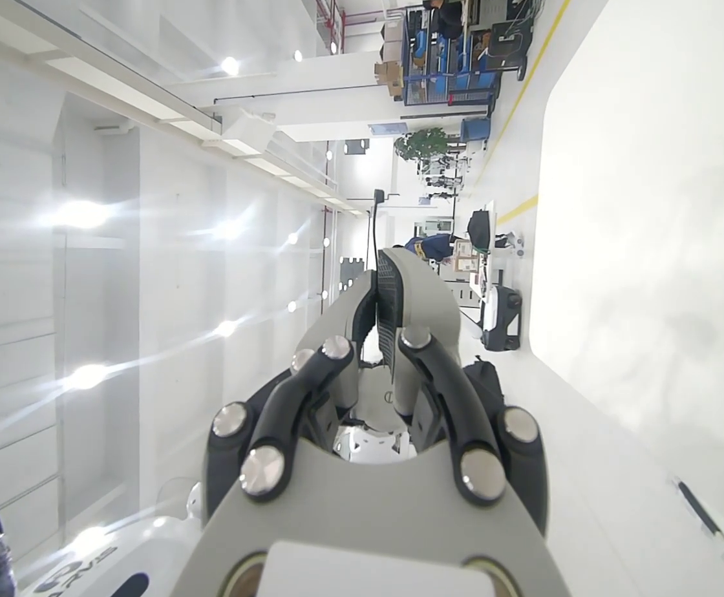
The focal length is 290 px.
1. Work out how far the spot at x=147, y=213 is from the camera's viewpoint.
Roughly 12.7 ft
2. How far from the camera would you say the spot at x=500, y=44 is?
Roughly 9.5 ft
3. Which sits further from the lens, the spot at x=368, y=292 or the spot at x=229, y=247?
The spot at x=229, y=247
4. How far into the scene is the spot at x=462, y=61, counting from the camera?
Roughly 12.3 ft
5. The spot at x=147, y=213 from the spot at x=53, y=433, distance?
Roughly 8.8 ft
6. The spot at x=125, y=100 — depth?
Roughly 10.6 ft
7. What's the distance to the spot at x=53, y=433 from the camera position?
Roughly 11.6 ft
